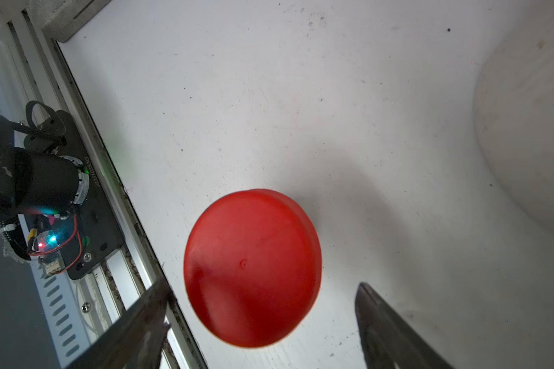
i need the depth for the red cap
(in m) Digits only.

0.104

